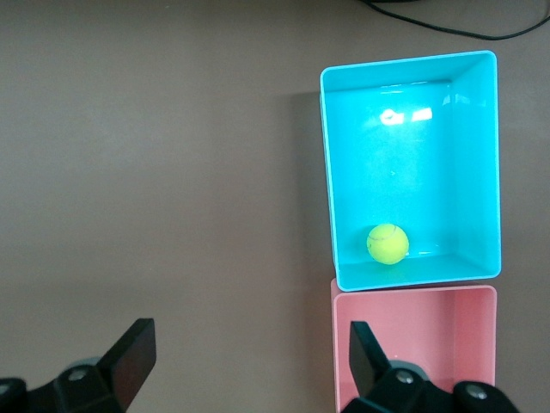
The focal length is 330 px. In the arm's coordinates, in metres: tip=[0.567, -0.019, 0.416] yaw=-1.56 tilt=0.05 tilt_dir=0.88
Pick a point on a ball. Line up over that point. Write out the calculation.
Ball: pixel (387, 243)
Where the gripper would land: (277, 221)
Gap right in the image ≈ 0.181 m
Gap up in the image ≈ -0.034 m
Image right, in the arm's axes = (cos(yaw), sin(yaw)) = (cos(-1.56), sin(-1.56)) = (0.011, -1.000)
Image up, in the arm's axes = (-sin(yaw), cos(yaw)) = (1.000, 0.011)
Move = gap right × image right + gap up × image up = 0.181 × (0.011, -1.000) + (-0.034) × (1.000, 0.011) = (-0.032, -0.181) m
Target = tip + move = (0.567, -0.019) + (-0.032, -0.181) = (0.535, -0.200) m
Distance to move = √((-0.032)² + (-0.181)²) = 0.184 m
Lined up to begin with (within 0.02 m)? 0.184 ≥ 0.02, so no
